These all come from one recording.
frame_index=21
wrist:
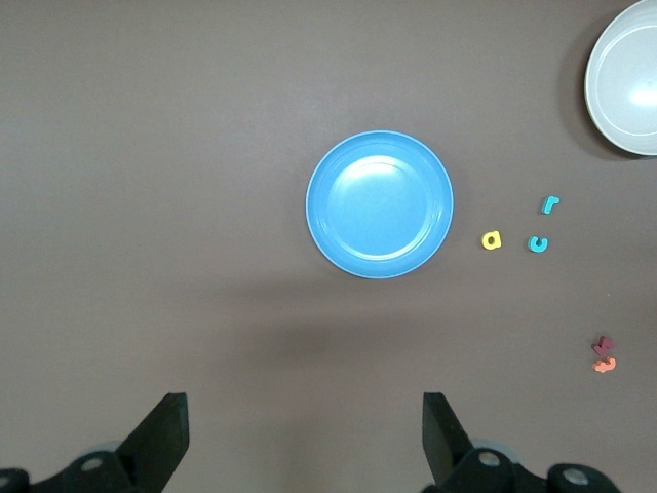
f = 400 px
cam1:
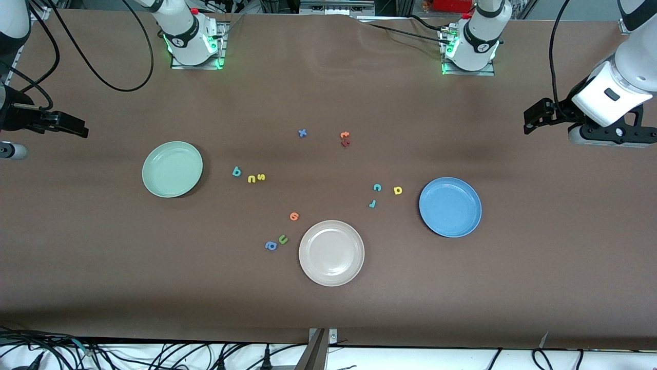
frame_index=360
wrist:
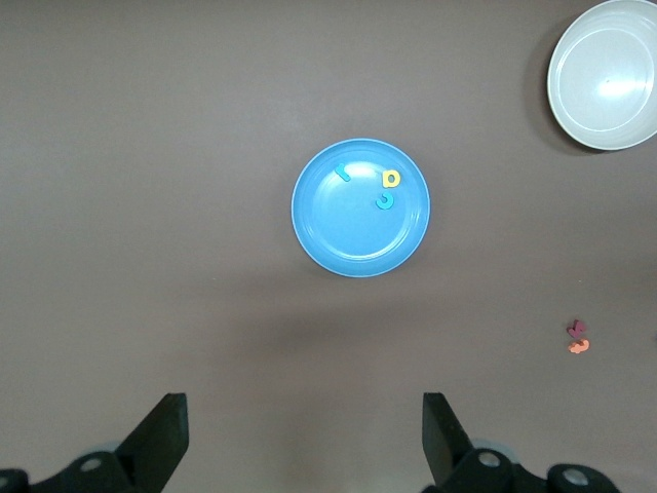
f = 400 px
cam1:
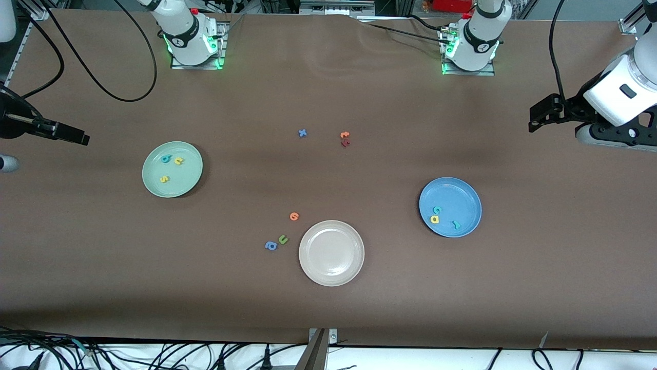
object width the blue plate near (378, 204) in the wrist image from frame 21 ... 200 millimeters.
